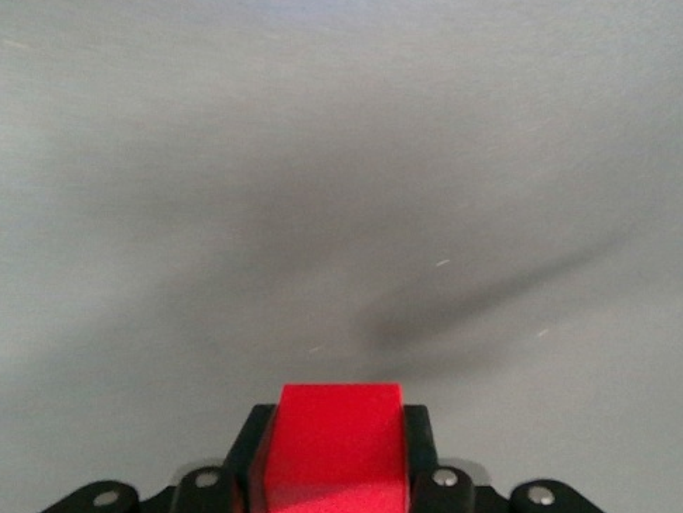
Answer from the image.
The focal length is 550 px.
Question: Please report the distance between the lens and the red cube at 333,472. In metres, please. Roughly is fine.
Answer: 0.13 metres.

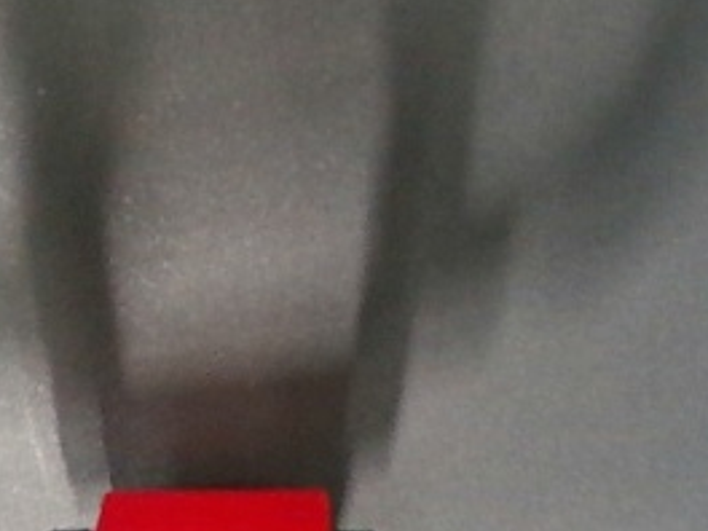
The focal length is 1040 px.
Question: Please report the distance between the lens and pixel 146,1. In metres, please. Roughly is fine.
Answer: 0.12 metres.

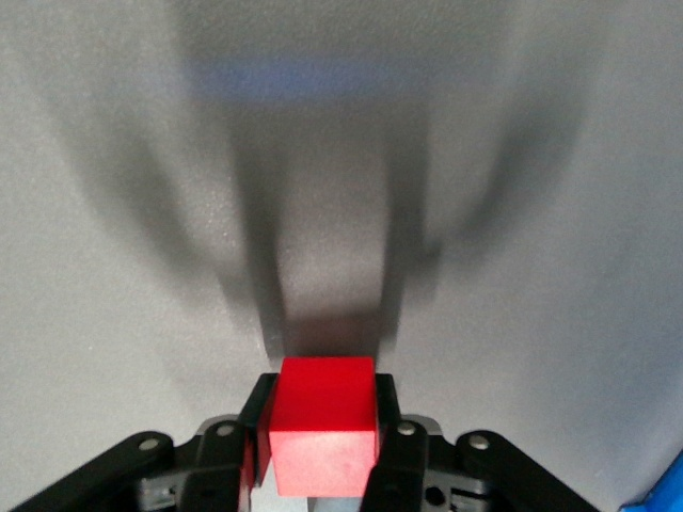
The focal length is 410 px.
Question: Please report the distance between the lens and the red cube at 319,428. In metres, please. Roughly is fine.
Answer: 0.13 metres.

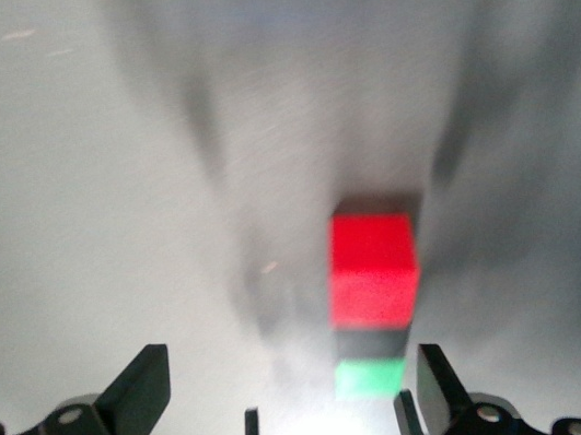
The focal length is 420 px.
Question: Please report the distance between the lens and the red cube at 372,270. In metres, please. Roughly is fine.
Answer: 0.17 metres.

